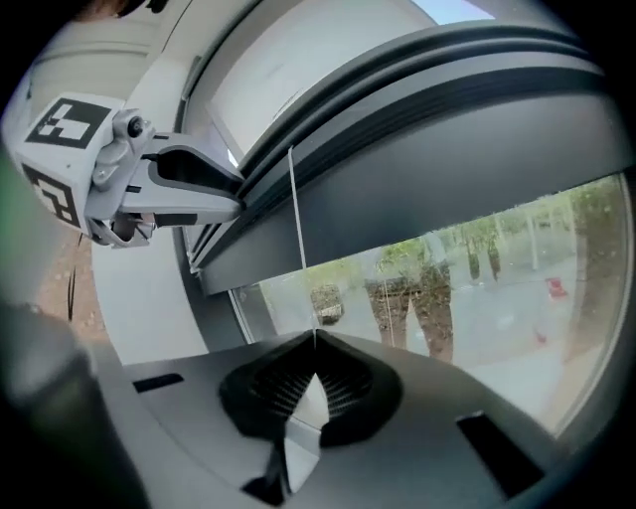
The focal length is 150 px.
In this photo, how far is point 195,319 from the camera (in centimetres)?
34.1

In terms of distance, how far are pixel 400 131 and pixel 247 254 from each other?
0.190 meters

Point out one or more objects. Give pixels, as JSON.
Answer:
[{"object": "thin white pull cord", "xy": [297, 219]}]

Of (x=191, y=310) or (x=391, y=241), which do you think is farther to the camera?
(x=191, y=310)

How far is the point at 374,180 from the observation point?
0.084 metres

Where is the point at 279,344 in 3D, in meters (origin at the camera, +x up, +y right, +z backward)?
(-0.054, -0.022, -0.083)

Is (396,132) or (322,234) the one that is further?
(322,234)

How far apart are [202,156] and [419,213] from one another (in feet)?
0.585

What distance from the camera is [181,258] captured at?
34.5 cm

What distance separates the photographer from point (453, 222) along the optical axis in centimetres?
6.7

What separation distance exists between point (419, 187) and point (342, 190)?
0.048 metres

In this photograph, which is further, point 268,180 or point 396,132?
point 268,180

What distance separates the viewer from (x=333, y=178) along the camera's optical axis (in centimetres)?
9.7

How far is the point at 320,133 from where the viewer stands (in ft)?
0.255

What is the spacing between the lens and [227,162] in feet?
0.404

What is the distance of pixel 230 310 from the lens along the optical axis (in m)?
0.409

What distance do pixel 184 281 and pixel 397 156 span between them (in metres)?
0.520

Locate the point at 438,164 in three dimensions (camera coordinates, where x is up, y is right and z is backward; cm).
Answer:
(5.1, 6.7, -6.2)
